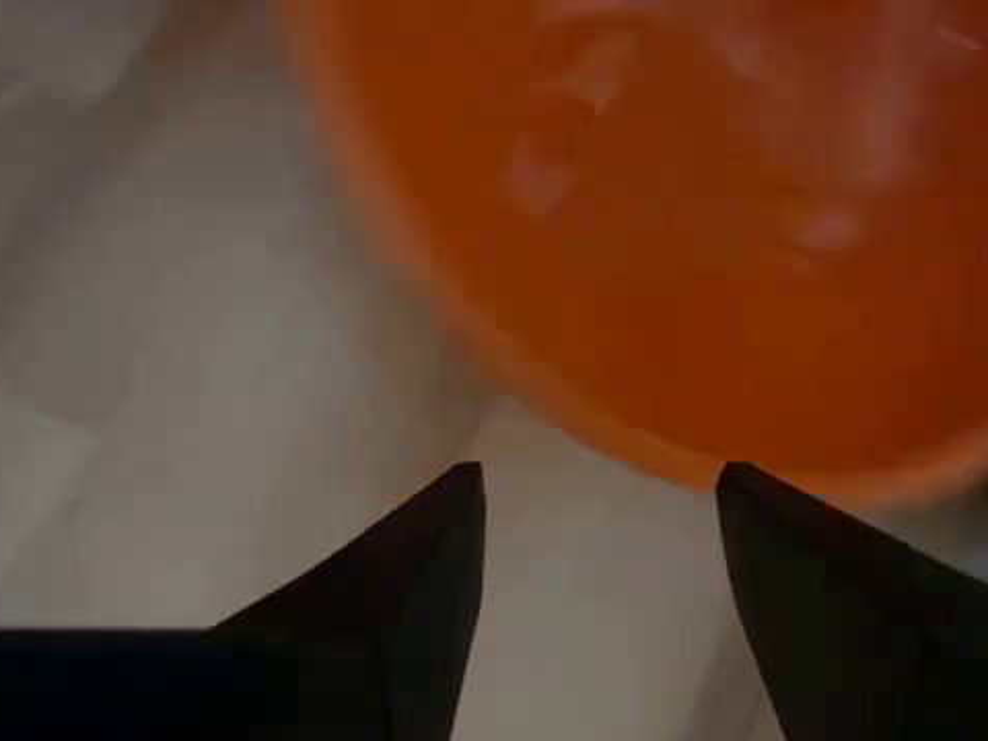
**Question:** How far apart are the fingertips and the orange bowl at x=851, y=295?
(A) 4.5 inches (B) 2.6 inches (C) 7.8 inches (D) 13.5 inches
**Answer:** A

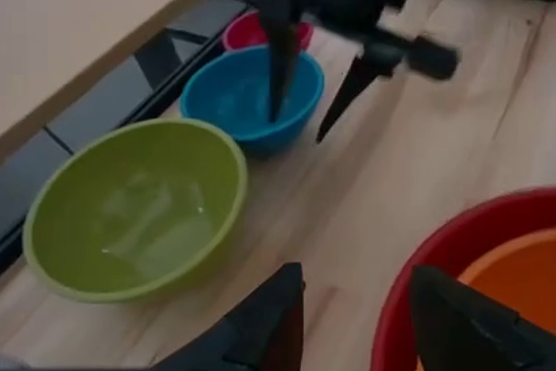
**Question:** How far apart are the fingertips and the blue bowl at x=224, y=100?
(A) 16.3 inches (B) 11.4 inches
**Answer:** A

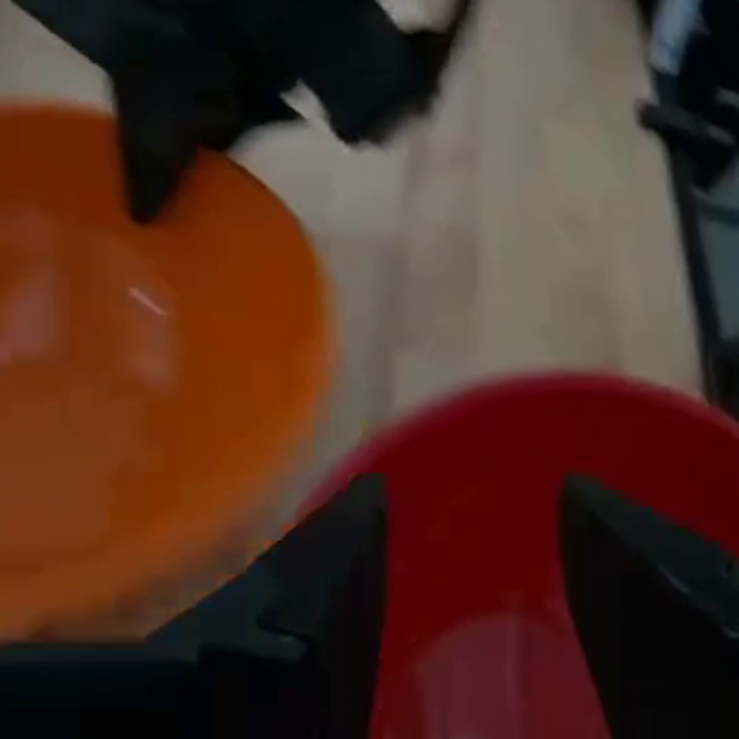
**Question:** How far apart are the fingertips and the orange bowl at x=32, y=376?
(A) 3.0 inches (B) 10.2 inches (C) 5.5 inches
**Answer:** B

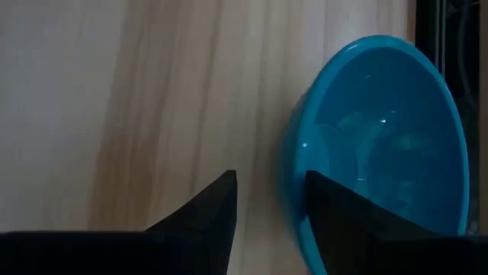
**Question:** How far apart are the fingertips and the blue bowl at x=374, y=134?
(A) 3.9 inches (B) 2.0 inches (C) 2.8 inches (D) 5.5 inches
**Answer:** A

